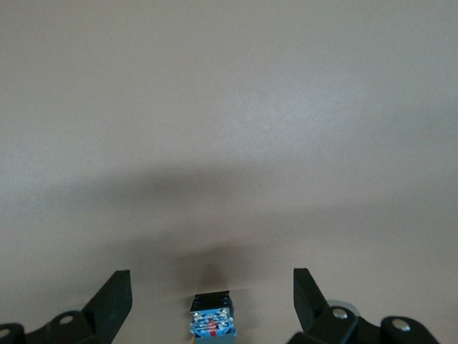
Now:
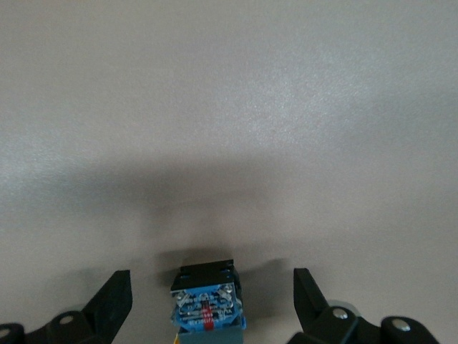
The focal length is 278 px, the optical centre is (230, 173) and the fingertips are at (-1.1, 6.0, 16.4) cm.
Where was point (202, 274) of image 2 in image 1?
[209, 300]
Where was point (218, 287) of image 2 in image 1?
[219, 310]
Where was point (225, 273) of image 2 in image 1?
[223, 300]
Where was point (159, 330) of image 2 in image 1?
[182, 335]
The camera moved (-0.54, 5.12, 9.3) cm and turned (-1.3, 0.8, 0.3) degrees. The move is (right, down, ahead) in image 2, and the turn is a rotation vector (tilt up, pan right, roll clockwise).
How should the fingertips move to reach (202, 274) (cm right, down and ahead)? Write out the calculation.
In image 1: (209, 300)
Lens distortion: small
With the camera's turn undone = (209, 300) rotated by (1.3, -0.8, -0.3) degrees = (206, 293)
Shift in y = 293 - 274 = 19 px
Pixels from centre = 293 - 173 = 120 px
Depth = (focal length · move down - pixels from centre · move ahead) / shift = (278 · 5.12 - 120 · 9.3) / 19 = (1423.36 - 1116) / 19 = 307.36 / 19 = 16.2 cm
Right of the camera = (x - centre x) · depth / focal length = (202 - 230) · 16.2 / 278 = -1.6 cm
Down from the camera = (y - centre y) · depth / focal length = (274 - 173) · 16.2 / 278 = 5.9 cm
Offset = (right, down, depth) - fingertips = (-1.6, 5.9, 16.2) - (-1.1, 6.0, 16.4) = (-0.5, -0.1, -0.2) cm
Would the fingertips close on that exact spot? yes
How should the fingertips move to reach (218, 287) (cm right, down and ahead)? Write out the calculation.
In image 1: (219, 310)
Lens distortion: small
With the camera's turn undone = (219, 310) rotated by (1.3, -0.8, -0.3) degrees = (216, 302)
Shift in y = 302 - 287 = 15 px
Pixels from centre = 302 - 173 = 129 px
Depth = (focal length · move down - pixels from centre · move ahead) / shift = (278 · 5.12 - 129 · 9.3) / 15 = (1423.36 - 1199.7) / 15 = 223.66 / 15 = 14.9 cm
Right of the camera = (x - centre x) · depth / focal length = (218 - 230) · 14.9 / 278 = -0.6 cm
Down from the camera = (y - centre y) · depth / focal length = (287 - 173) · 14.9 / 278 = 6.1 cm
Offset = (right, down, depth) - fingertips = (-0.6, 6.1, 14.9) - (-1.1, 6.0, 16.4) = (0.5, 0.1, -1.5) cm
Would the fingertips close on that exact spot? yes
